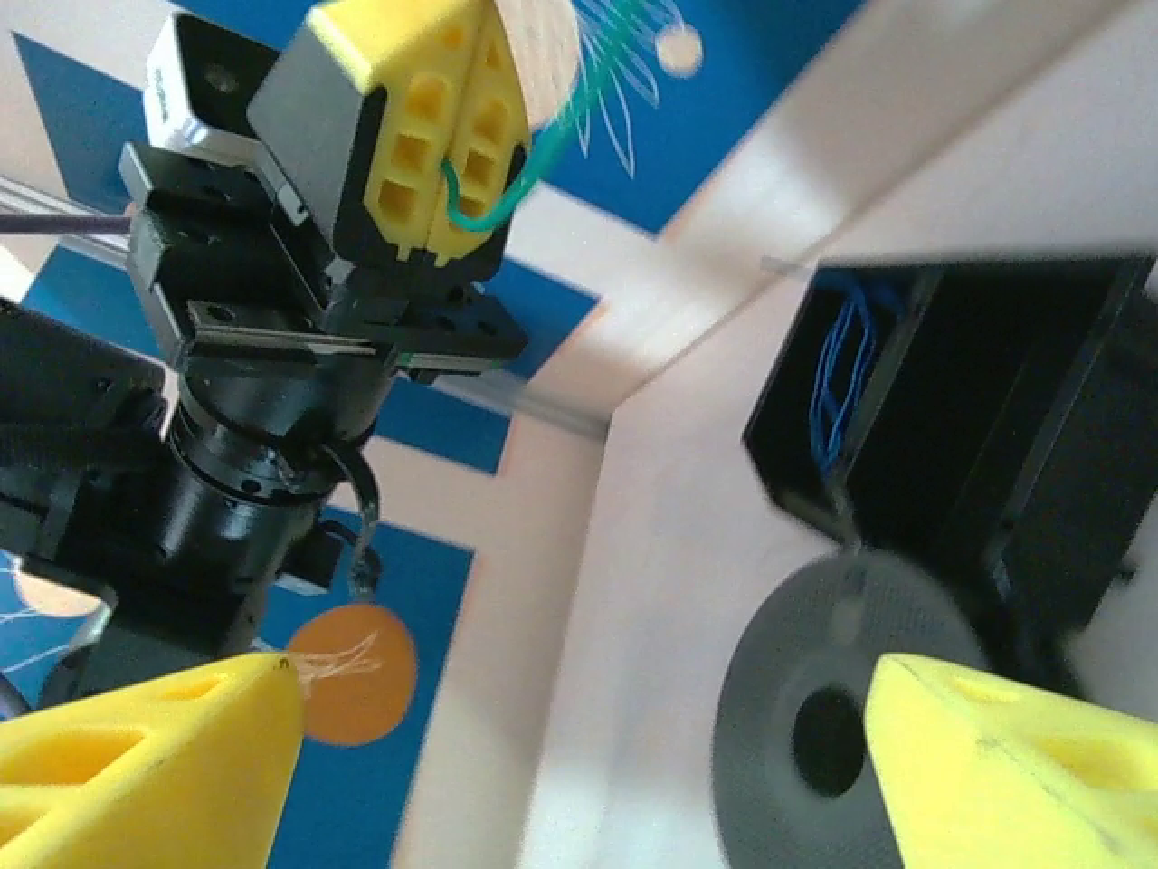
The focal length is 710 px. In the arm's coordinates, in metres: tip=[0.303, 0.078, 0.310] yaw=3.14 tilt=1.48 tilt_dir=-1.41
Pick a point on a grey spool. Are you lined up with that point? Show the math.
Grey spool: pixel (793, 779)
Going straight down, the gripper lands: right of the picture
Gap right in the picture ≈ -0.202 m
Gap up in the picture ≈ 0.132 m
Picture right, in the arm's axes = (cos(yaw), sin(yaw)) = (cos(3.14), sin(3.14)) = (-1.000, 0.002)
Picture up, in the arm's axes = (-sin(yaw), cos(yaw)) = (-0.002, -1.000)
Move = gap right * picture right + gap up * picture up = -0.202 * (-1.000, 0.002) + 0.132 * (-0.002, -1.000) = (0.202, -0.132) m
Target = tip + move = (0.303, 0.078) + (0.202, -0.132) = (0.505, -0.054) m
Distance to move = sqrt(0.202^2 + (-0.132)^2) = 0.241 m
Lined up (within 0.02 m)? 0.241 >= 0.02, so no
